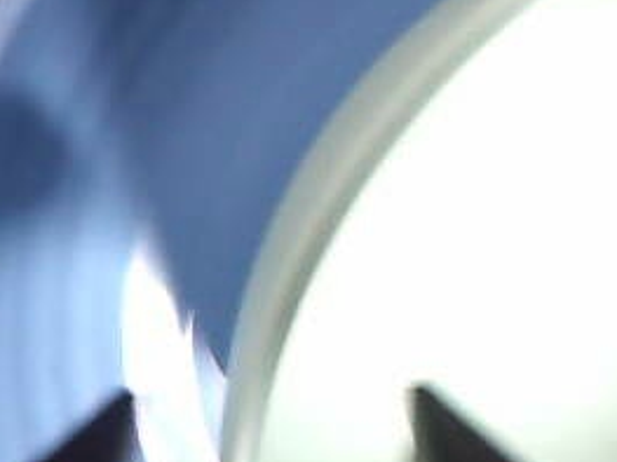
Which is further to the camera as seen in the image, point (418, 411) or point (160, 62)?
point (160, 62)

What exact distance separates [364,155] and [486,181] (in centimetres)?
6.1

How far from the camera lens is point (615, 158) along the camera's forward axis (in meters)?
0.160

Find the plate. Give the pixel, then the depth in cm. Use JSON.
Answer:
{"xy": [188, 19], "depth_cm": 14.3}

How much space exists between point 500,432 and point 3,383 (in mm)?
75

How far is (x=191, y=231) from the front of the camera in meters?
0.155

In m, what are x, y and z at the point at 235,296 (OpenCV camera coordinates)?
(-0.011, 0.010, 0.161)

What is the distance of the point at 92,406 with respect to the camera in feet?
0.516

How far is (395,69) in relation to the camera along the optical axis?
0.353ft

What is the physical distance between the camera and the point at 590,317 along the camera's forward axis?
16.8cm

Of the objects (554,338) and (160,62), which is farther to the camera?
(554,338)

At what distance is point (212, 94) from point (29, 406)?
0.051m

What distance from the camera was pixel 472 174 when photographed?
155 millimetres

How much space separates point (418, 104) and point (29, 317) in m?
0.072

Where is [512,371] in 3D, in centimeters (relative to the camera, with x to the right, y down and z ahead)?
(3.1, 2.2, 16.7)

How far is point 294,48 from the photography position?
152 mm

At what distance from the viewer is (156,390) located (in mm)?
162

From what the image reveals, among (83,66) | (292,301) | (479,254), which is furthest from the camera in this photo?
(479,254)
